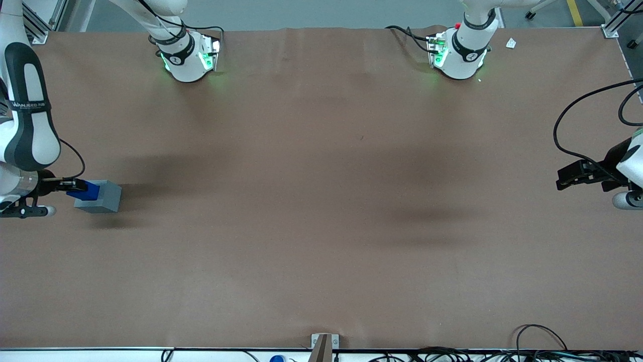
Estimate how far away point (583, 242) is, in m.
1.04
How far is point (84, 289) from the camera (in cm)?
103.0
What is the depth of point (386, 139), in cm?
119.2
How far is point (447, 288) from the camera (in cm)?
100.8
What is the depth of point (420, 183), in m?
1.13
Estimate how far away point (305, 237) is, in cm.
107.0
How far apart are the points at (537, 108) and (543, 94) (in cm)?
7.1
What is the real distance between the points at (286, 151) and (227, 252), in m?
0.40
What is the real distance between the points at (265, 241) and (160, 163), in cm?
47.8
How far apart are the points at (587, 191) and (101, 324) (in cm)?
160.5
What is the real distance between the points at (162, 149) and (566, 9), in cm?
294.0
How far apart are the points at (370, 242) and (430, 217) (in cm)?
21.3
